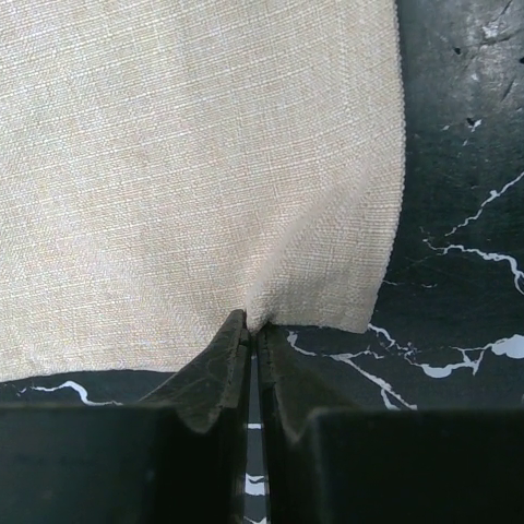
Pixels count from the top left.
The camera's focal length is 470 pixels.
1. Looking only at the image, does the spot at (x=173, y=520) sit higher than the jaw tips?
no
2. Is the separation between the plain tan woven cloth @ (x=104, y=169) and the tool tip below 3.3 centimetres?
no
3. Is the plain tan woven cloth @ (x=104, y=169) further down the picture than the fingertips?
no
